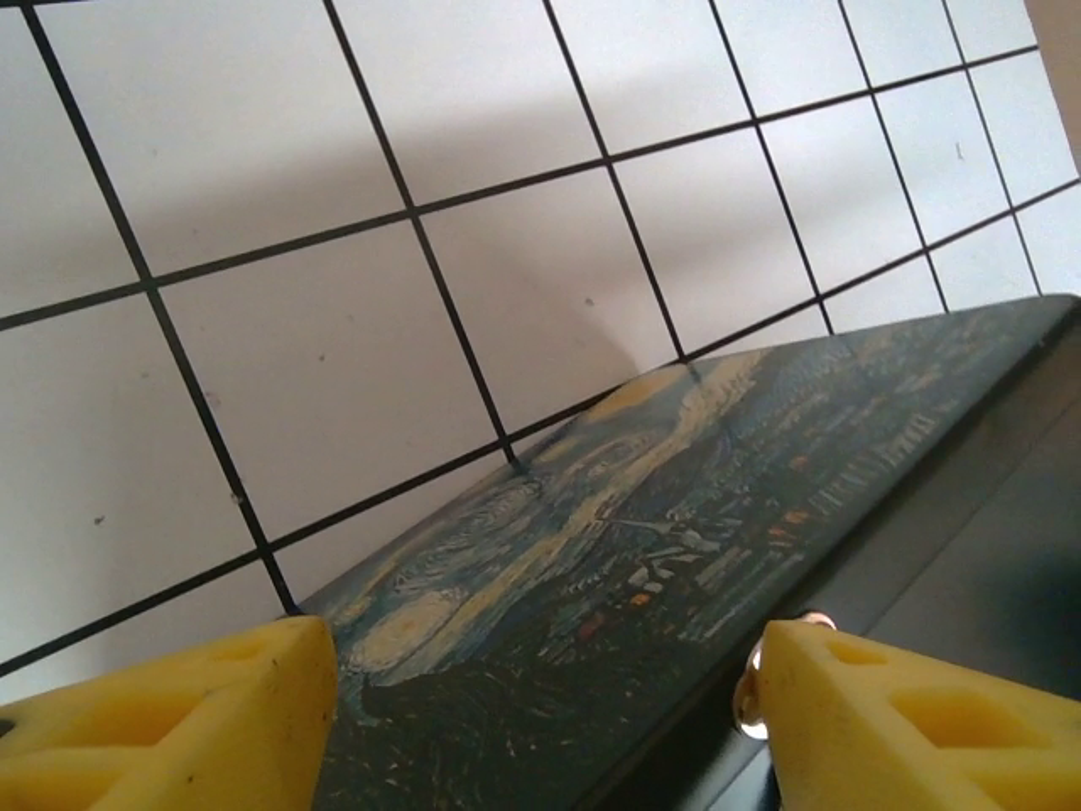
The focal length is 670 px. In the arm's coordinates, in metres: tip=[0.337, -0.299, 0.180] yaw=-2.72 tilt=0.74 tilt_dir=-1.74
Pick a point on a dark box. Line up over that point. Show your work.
Dark box: pixel (997, 558)
Where the gripper would land: (337, 557)
Offset right in the image ≈ 0.116 m
Offset up in the image ≈ 0.008 m
Image right, in the arm's axes = (cos(yaw), sin(yaw)) = (cos(-2.72), sin(-2.72)) = (-0.912, -0.409)
Image up, in the arm's axes = (-sin(yaw), cos(yaw)) = (0.409, -0.912)
Move = offset right * image right + offset up * image up = 0.116 * (-0.912, -0.409) + 0.008 * (0.409, -0.912) = (-0.103, -0.055) m
Goal = tip + move = (0.337, -0.299) + (-0.103, -0.055) = (0.234, -0.354) m
Distance to move = sqrt((-0.103)^2 + (-0.055)^2) = 0.117 m
Already lined up (within 0.02 m)? 0.117 >= 0.02, so no
